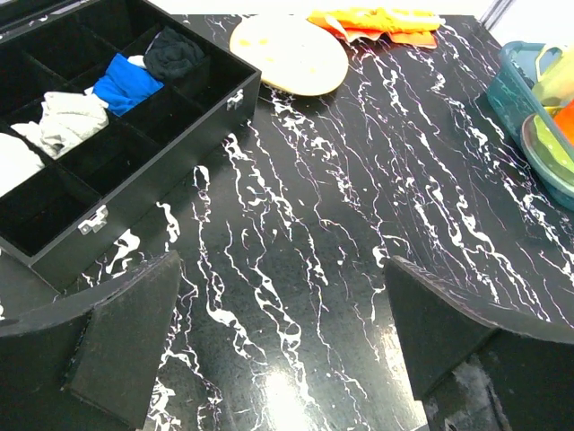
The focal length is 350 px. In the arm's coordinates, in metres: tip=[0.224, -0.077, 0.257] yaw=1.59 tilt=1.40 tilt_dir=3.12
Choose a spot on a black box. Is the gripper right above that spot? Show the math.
Black box: at (65, 215)
Going straight down, the gripper lands at: (233, 356)
Offset right in the picture: about -0.196 m
Offset up in the picture: about 0.135 m
Picture right, in the arm's axes = (cos(yaw), sin(yaw)) = (cos(1.59), sin(1.59)) = (-0.019, 1.000)
Picture up, in the arm's axes = (-sin(yaw), cos(yaw)) = (-1.000, -0.019)
Move = offset right * picture right + offset up * picture up = -0.196 * (-0.019, 1.000) + 0.135 * (-1.000, -0.019) = (-0.131, -0.199) m
Target = tip + move = (0.224, -0.077) + (-0.131, -0.199) = (0.093, -0.276) m
Length of the move = sqrt((-0.131)^2 + (-0.199)^2) = 0.238 m
Lined up (within 0.02 m)? 0.238 >= 0.02, so no
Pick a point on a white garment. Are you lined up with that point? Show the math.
White garment: at (73, 117)
Going straight down, the gripper lands at: (233, 356)
Offset right in the picture: about -0.202 m
Offset up in the picture: about 0.229 m
Picture right, in the arm's axes = (cos(yaw), sin(yaw)) = (cos(1.59), sin(1.59)) = (-0.019, 1.000)
Picture up, in the arm's axes = (-sin(yaw), cos(yaw)) = (-1.000, -0.019)
Move = offset right * picture right + offset up * picture up = -0.202 * (-0.019, 1.000) + 0.229 * (-1.000, -0.019) = (-0.225, -0.206) m
Target = tip + move = (0.224, -0.077) + (-0.225, -0.206) = (-0.001, -0.283) m
Length of the move = sqrt((-0.225)^2 + (-0.206)^2) = 0.305 m
Lined up (within 0.02 m)? 0.305 >= 0.02, so no
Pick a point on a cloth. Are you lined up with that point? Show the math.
Cloth: at (126, 84)
Going straight down, the gripper lands at: (233, 356)
Offset right in the picture: about -0.161 m
Offset up in the picture: about 0.298 m
Picture right, in the arm's axes = (cos(yaw), sin(yaw)) = (cos(1.59), sin(1.59)) = (-0.019, 1.000)
Picture up, in the arm's axes = (-sin(yaw), cos(yaw)) = (-1.000, -0.019)
Move = offset right * picture right + offset up * picture up = -0.161 * (-0.019, 1.000) + 0.298 * (-1.000, -0.019) = (-0.295, -0.167) m
Target = tip + move = (0.224, -0.077) + (-0.295, -0.167) = (-0.071, -0.244) m
Length of the move = sqrt((-0.295)^2 + (-0.167)^2) = 0.339 m
Lined up (within 0.02 m)? 0.339 >= 0.02, so no
